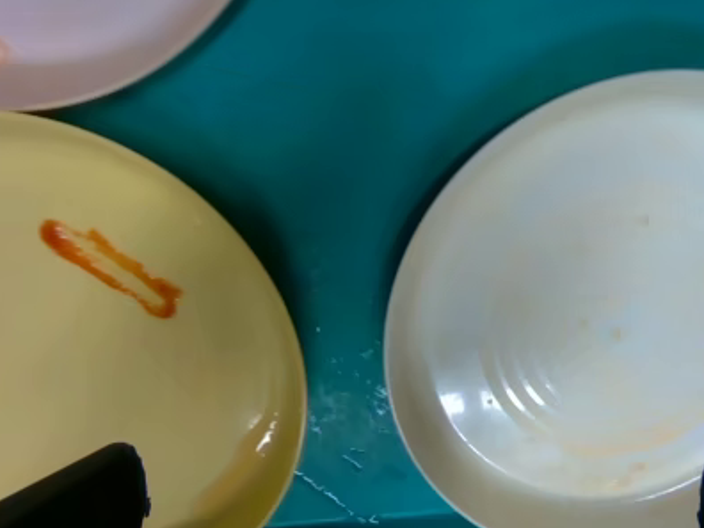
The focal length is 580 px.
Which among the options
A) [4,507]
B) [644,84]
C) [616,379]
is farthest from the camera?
[616,379]

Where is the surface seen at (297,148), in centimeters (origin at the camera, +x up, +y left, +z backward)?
(3.9, 1.8, -20.0)

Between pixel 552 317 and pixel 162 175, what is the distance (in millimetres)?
142

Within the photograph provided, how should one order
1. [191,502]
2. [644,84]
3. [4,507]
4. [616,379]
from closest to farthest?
[4,507] → [644,84] → [616,379] → [191,502]

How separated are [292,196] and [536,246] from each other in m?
0.088

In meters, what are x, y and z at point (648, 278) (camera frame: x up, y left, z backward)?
(-0.005, -0.110, -0.203)

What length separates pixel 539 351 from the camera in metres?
0.213

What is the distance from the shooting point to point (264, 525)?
0.222 metres

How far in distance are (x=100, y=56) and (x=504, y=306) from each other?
0.156 meters

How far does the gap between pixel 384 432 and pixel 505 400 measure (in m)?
0.050

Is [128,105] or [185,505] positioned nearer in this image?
[128,105]

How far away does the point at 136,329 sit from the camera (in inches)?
8.59

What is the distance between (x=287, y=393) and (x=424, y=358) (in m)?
0.051

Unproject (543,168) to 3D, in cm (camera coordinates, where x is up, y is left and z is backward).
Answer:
(3.3, -6.5, -19.1)

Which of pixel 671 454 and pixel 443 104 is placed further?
pixel 671 454

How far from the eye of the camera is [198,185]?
0.674 feet

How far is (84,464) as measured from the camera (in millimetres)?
88

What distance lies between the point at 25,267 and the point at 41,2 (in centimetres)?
8.6

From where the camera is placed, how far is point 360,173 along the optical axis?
0.202 m

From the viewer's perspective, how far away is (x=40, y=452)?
9.26 inches

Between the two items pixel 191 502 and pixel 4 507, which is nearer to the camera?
pixel 4 507

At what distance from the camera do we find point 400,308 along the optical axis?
0.645 ft

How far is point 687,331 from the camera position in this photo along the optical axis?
0.208 meters
